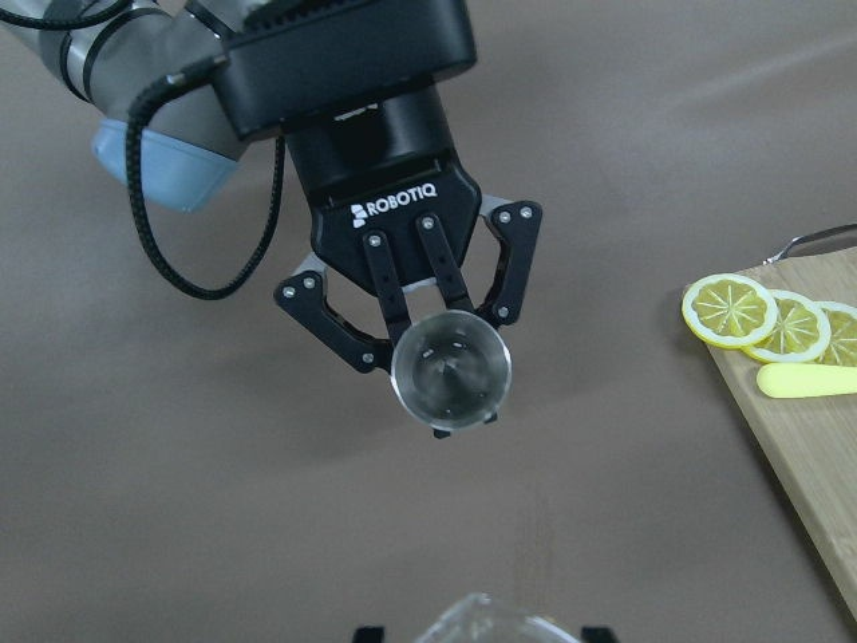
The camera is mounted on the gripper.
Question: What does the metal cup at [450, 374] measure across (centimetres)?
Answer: roughly 5 cm

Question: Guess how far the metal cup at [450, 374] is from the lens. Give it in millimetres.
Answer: roughly 267 mm

